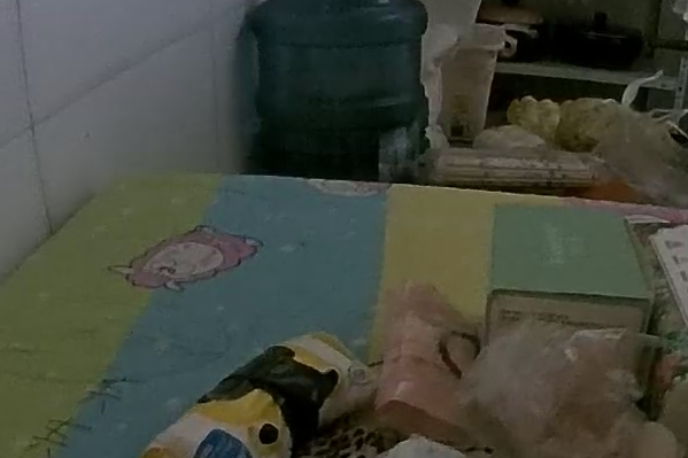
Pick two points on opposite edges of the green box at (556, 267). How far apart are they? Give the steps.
True size ≈ 6.3 cm
Edge pixels: (490, 270), (639, 265)
Size in pixels = √((639 − 490)² + (270 − 265)²) = 149 px
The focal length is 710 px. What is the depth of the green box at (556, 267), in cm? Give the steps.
Distance from the camera = focal length × true size ÷ size in pixels = 710 × 6.3 ÷ 149 = 30.0 cm
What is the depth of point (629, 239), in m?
0.308
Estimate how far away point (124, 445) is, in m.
0.269
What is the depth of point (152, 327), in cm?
34.7
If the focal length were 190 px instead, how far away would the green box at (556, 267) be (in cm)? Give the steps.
Distance from the camera = focal length × true size ÷ size in pixels = 190 × 6.3 ÷ 149 = 8.0 cm
